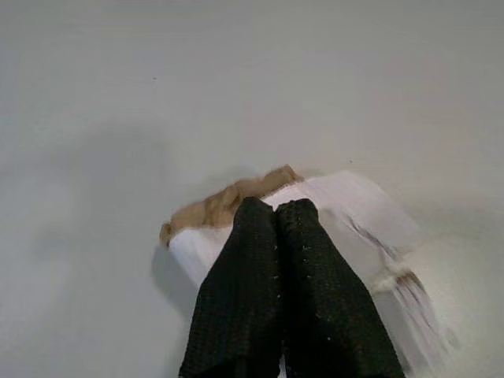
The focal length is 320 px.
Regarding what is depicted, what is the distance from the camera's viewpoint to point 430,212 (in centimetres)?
14.5

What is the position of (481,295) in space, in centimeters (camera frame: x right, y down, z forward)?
(8.8, 4.2, 12.0)

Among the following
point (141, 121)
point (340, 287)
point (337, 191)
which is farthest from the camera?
point (141, 121)

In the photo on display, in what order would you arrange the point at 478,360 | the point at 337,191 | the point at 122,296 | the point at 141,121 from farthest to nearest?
the point at 141,121 → the point at 337,191 → the point at 122,296 → the point at 478,360

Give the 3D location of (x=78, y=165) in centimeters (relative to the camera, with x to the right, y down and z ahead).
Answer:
(-9.6, -1.1, 17.8)

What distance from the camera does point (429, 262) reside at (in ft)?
0.43

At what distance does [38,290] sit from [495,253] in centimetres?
19.1

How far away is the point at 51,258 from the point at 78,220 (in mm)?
20

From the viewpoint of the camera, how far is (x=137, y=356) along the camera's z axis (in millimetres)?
116

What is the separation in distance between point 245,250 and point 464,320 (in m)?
0.10

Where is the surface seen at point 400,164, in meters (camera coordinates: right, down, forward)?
(0.077, -0.010, 0.164)

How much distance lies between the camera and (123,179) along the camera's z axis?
0.556ft

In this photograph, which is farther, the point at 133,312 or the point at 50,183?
the point at 50,183

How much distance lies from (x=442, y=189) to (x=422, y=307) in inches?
2.50

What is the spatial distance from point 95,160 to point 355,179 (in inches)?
5.53

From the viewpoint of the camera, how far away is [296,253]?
0.07 metres

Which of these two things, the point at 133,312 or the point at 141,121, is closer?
the point at 133,312

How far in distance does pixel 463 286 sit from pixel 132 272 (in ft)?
0.44

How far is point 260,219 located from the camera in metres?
0.08

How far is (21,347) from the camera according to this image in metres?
0.12

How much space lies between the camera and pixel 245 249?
0.07 metres

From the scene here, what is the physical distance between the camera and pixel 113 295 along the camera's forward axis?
130 millimetres
